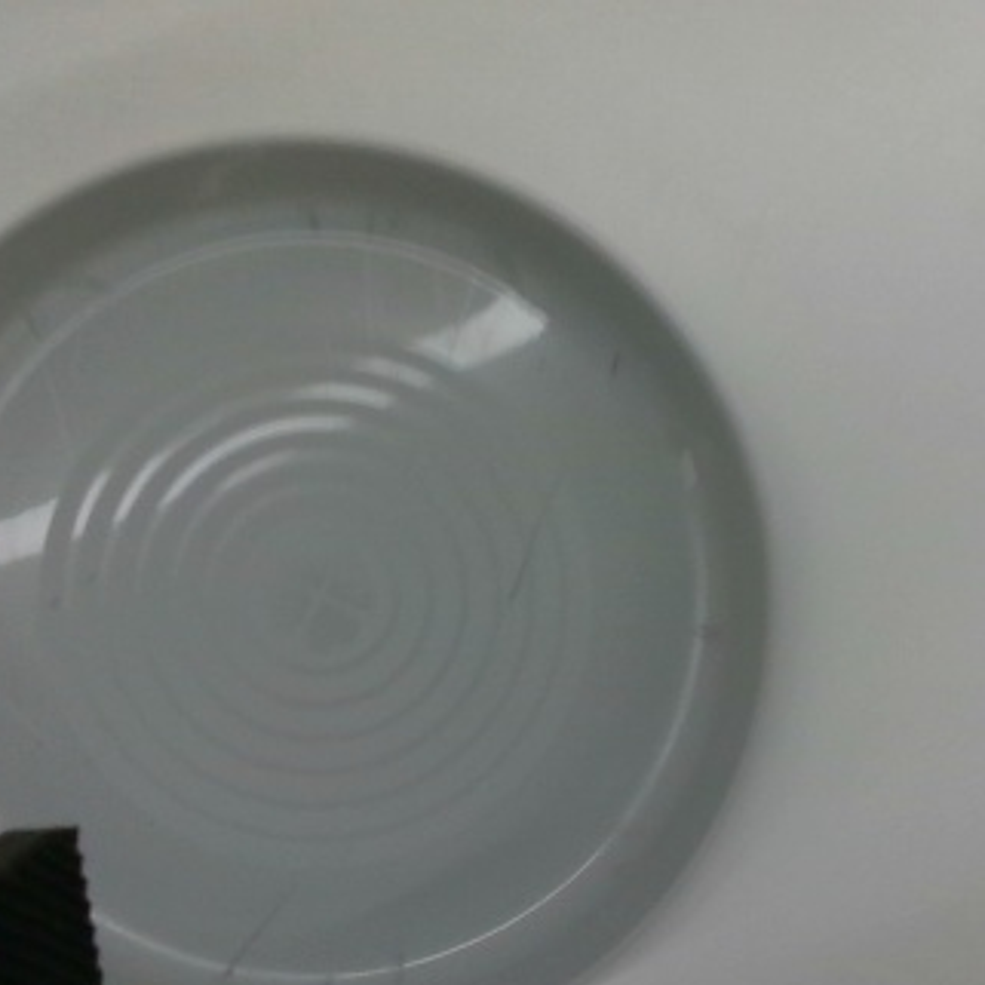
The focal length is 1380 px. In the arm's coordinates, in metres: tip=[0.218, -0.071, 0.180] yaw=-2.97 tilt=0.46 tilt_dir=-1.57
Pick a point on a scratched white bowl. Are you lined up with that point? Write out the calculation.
Scratched white bowl: at (293, 572)
Going straight down, the gripper lands at: (557, 796)
Gap right in the picture ≈ -0.054 m
Gap up in the picture ≈ 0.045 m
Picture right, in the arm's axes = (cos(yaw), sin(yaw)) = (cos(-2.97), sin(-2.97)) = (-0.985, -0.171)
Picture up, in the arm's axes = (-sin(yaw), cos(yaw)) = (0.171, -0.985)
Move = gap right × picture right + gap up × picture up = -0.054 × (-0.985, -0.171) + 0.045 × (0.171, -0.985) = (0.061, -0.035) m
Goal = tip + move = (0.218, -0.071) + (0.061, -0.035) = (0.279, -0.106) m
Distance to move = √(0.061² + (-0.035)²) = 0.070 m
Lined up (within 0.02 m)? 0.070 ≥ 0.02, so no
